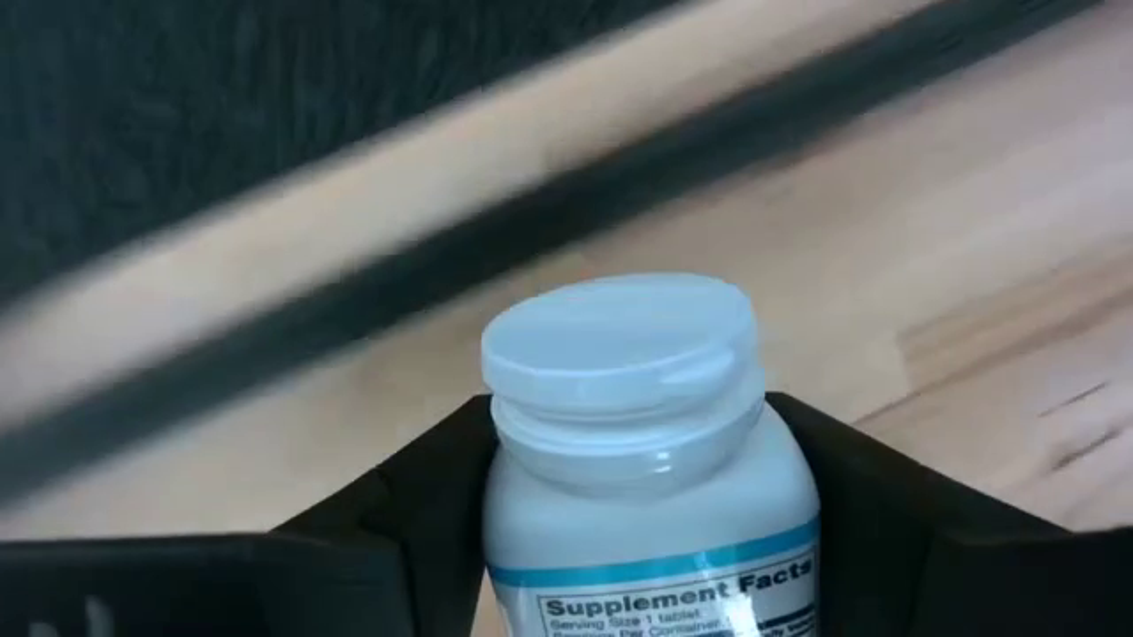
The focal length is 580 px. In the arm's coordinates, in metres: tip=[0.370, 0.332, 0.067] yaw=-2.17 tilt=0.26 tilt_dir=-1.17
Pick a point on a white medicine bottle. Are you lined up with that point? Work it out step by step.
White medicine bottle: at (650, 503)
Going straight down, the gripper lands at: (624, 424)
Offset right in the picture ~ -0.006 m, after correcting for the viewing angle (in raw pixels, the point is right of the landing spot)
Offset up in the picture ~ 0.001 m
Picture right, in the arm's axes = (cos(yaw), sin(yaw)) = (cos(-2.17), sin(-2.17)) = (-0.564, -0.826)
Picture up, in the arm's axes = (-sin(yaw), cos(yaw)) = (0.826, -0.564)
Move = offset right * picture right + offset up * picture up = -0.006 * (-0.564, -0.826) + 0.001 * (0.826, -0.564) = (0.004, 0.004) m
Target = tip + move = (0.370, 0.332) + (0.004, 0.004) = (0.374, 0.336) m
Length of the move = sqrt(0.004**2 + 0.004**2) = 0.006 m
Lined up (within 0.02 m)? 0.006 < 0.02, so yes
